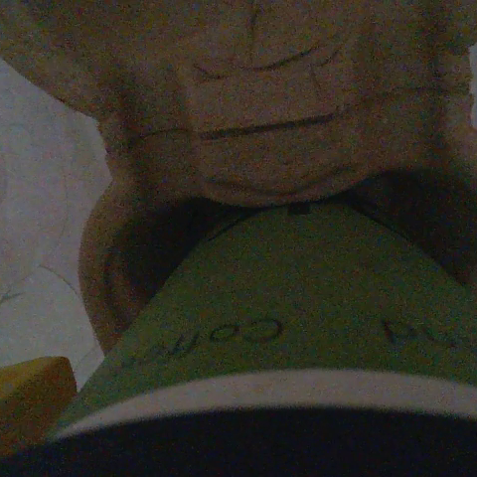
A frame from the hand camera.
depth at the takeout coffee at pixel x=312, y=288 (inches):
2.4
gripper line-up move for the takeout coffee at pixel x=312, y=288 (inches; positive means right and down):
(0.3, -1.5)
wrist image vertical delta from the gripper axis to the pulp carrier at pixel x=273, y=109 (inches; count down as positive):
-2.4
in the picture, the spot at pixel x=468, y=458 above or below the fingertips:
below
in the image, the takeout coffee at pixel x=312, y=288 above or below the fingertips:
above
